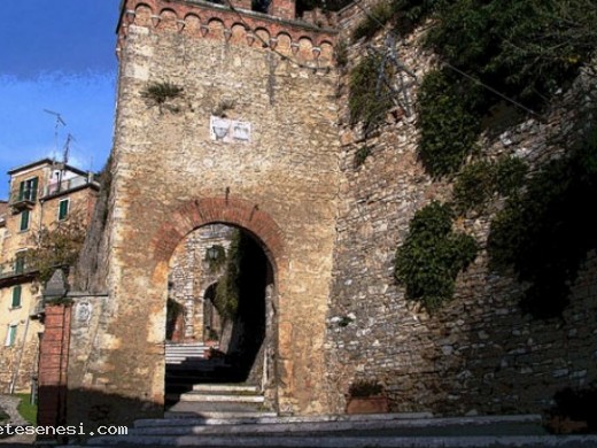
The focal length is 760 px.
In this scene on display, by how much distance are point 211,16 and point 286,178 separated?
10.4 feet

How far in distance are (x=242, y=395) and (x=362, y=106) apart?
17.9ft

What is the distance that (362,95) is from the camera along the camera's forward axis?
1337 centimetres

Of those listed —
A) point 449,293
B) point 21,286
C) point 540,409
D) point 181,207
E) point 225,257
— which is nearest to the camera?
point 540,409

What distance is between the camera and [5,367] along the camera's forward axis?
3678cm

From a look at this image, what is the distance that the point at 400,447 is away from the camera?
6.67 meters

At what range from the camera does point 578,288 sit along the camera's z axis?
8.46 meters

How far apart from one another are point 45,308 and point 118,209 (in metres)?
1.86

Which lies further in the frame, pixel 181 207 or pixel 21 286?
pixel 21 286

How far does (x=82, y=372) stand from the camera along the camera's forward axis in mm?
11315

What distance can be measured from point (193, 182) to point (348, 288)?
311 centimetres

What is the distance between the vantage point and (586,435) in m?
6.08

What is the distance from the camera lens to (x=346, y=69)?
1397 centimetres

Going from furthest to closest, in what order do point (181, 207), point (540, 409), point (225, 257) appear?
point (225, 257), point (181, 207), point (540, 409)

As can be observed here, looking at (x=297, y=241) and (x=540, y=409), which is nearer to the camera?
(x=540, y=409)

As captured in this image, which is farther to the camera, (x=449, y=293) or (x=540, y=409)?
(x=449, y=293)

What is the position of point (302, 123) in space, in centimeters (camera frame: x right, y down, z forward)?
(7, -180, 1361)

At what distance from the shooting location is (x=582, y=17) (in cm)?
929

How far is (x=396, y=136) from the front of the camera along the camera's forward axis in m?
12.5

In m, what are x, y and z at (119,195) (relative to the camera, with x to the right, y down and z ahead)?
(-2.82, -0.44, 12.08)

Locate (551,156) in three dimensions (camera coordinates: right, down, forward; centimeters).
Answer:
(320, -85, 956)

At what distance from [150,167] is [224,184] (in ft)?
4.07

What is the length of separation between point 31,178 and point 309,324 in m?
33.2
